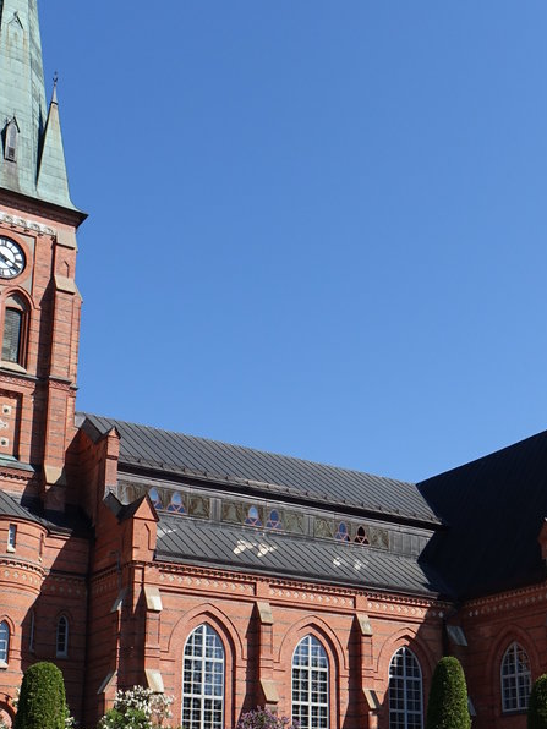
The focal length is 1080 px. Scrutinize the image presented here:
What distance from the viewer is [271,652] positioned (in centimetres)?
4075

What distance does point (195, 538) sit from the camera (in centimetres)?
4245

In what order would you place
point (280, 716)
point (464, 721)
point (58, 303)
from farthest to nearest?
point (58, 303)
point (280, 716)
point (464, 721)

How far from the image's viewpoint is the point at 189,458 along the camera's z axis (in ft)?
156

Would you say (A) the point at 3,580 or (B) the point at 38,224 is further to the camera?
(B) the point at 38,224

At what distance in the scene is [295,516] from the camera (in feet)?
156

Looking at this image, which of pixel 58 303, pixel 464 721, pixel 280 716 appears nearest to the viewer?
pixel 464 721

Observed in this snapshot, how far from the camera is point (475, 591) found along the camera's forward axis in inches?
1802

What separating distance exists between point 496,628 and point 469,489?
9807 mm

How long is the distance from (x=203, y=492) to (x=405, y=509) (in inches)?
464

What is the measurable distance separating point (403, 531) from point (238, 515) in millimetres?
9331

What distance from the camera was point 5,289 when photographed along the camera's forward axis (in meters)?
46.5

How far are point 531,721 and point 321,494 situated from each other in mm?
18741

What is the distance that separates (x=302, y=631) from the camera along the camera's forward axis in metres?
42.4

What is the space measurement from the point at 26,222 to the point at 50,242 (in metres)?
1.33

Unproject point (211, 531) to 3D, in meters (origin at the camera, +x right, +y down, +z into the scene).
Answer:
(-2.56, 6.86, 43.79)

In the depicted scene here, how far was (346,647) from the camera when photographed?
43.1m

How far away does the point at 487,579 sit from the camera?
151 feet

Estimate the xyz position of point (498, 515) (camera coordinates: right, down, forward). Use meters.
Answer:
(10.30, 6.92, 48.85)

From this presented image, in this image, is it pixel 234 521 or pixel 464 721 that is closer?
pixel 464 721

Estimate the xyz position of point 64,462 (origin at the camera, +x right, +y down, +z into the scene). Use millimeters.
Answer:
(-8698, 4127, 44731)

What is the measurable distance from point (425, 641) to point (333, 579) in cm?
536

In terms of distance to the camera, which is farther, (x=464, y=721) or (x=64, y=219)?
(x=64, y=219)
